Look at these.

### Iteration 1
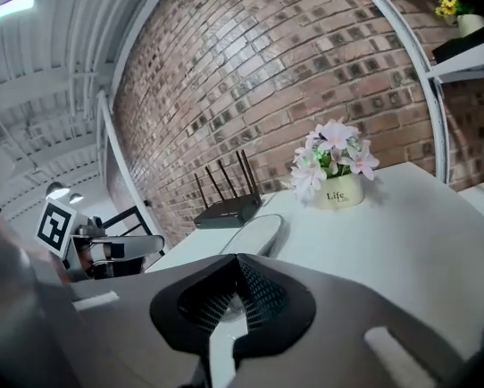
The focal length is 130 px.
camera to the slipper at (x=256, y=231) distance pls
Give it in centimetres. The camera is 34.9 centimeters from the slipper at (x=256, y=231).

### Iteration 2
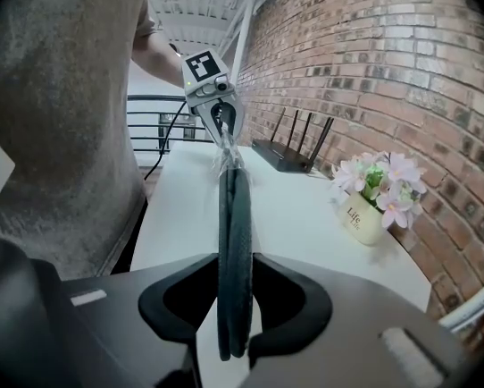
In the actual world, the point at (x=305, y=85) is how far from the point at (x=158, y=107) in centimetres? About 232.3 centimeters, straight-line.
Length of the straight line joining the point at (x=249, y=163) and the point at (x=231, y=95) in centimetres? Around 24.3 centimeters, point to point.
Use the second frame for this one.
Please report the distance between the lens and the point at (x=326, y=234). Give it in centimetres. Somewhere near 24.5 centimeters.

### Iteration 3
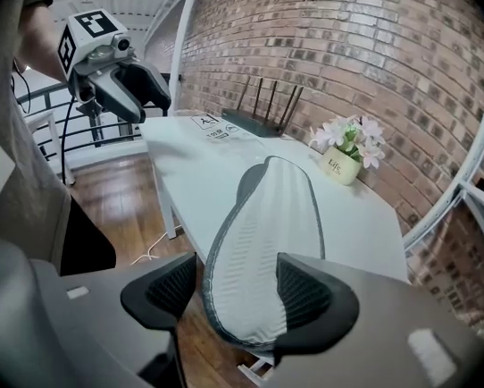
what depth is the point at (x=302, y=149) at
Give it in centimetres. The camera is 49.6 centimeters from the point at (x=302, y=149).
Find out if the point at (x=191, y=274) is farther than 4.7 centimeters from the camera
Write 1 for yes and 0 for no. 1
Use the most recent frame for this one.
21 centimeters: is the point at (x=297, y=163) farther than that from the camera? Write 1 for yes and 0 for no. 1
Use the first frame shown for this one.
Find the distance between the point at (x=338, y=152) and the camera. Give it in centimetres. I'd say 22.5 centimeters.
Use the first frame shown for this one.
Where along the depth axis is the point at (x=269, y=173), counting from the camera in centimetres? About 56.4 centimeters.
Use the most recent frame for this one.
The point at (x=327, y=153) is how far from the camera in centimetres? About 36.5 centimeters from the camera.
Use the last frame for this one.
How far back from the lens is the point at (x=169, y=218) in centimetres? It's roughly 70.9 centimeters from the lens.
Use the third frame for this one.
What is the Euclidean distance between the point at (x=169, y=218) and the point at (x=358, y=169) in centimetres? approx 87.3 centimeters
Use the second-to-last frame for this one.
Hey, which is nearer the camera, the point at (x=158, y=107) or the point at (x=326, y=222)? The point at (x=326, y=222), by the look of it.
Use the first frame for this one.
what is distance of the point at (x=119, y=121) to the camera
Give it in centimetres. 118.1 centimeters or so.
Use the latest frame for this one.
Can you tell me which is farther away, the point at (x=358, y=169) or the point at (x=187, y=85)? The point at (x=187, y=85) is further away.
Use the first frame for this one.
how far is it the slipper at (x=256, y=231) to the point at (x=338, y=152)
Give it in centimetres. About 26.4 centimeters, straight-line.
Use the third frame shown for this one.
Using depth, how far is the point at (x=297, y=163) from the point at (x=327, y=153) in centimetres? That's roughly 11.7 centimeters.
